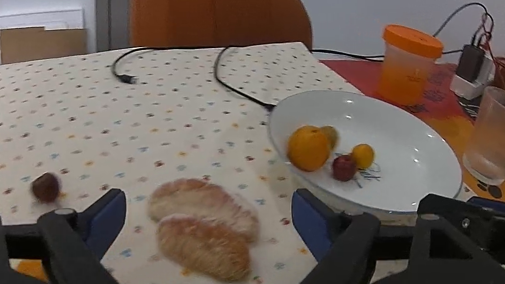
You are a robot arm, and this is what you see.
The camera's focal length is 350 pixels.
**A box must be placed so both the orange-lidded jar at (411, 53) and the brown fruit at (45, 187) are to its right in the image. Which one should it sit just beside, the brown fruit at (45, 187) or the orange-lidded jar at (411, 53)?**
the brown fruit

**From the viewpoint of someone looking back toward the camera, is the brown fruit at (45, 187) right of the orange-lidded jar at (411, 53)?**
yes

